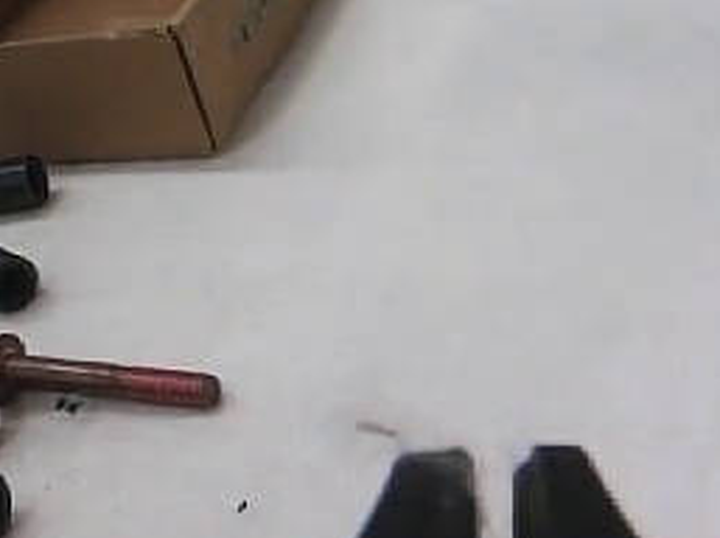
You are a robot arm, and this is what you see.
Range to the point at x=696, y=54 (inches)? Around 18.9 inches.
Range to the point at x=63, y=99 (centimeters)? Around 49.9 centimeters.
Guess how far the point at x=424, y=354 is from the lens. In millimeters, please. Around 390 millimeters.
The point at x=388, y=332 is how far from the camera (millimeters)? Around 400 millimeters.
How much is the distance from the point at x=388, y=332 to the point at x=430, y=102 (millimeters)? Around 123 millimeters.
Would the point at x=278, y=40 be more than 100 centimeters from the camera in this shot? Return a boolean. False
